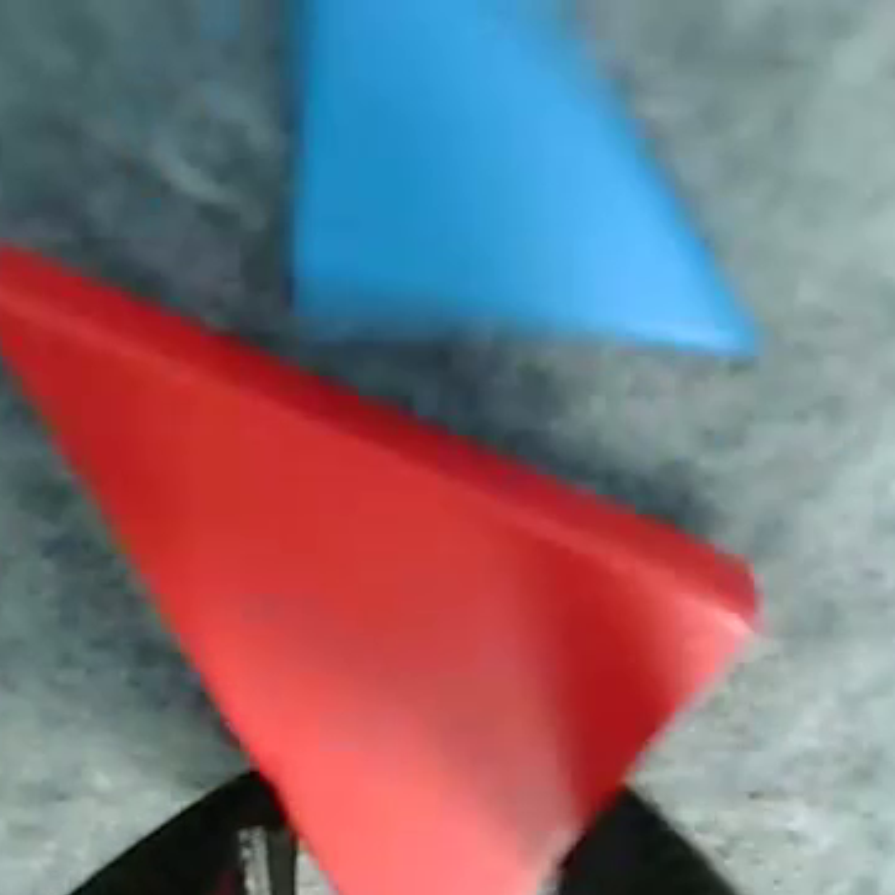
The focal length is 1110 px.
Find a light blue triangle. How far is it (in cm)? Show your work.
Position in the image: (483, 186)
Opposite edges: (292, 178), (668, 178)
Size in pixels = 668 − 292 = 376 px
Actual size ≈ 2.7 cm
Depth = focal length × actual size ÷ size in pixels = 1110 × 2.7 ÷ 376 = 8.0 cm
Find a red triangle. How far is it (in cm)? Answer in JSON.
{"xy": [384, 621], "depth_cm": 9.8}
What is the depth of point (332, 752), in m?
0.11
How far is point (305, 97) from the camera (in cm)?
7.9
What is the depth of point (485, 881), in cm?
11.6
